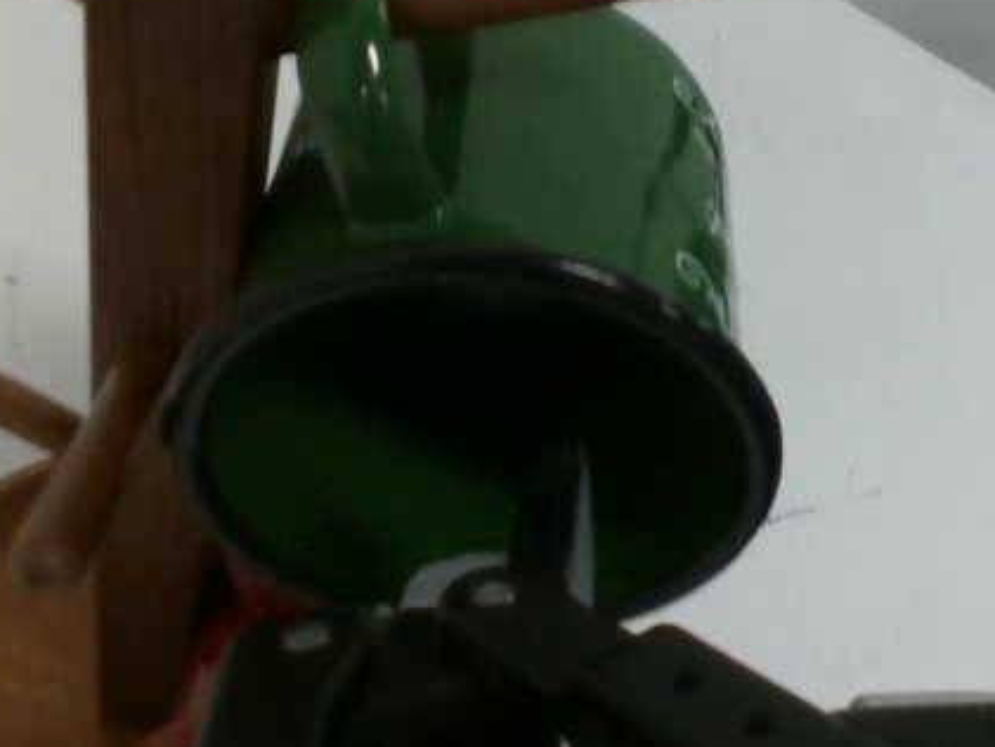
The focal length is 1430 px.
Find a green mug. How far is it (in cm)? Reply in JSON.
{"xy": [490, 275], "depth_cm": 18.2}
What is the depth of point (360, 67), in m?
0.18
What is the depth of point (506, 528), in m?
0.25
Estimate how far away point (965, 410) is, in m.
0.54
